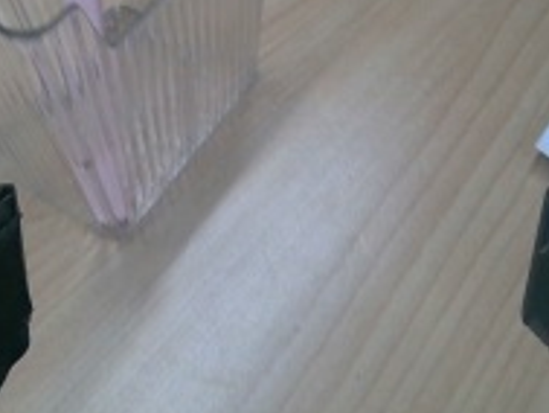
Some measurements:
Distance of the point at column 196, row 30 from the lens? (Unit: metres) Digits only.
0.20
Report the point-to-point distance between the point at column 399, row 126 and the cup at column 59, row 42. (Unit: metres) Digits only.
0.15
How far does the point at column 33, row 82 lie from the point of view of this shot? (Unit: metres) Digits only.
0.15
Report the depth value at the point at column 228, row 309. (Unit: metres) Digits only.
0.22
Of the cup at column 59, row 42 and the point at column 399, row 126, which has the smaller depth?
cup at column 59, row 42
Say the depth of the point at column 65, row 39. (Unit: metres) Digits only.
0.14
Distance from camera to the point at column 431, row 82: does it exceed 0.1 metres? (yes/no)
yes
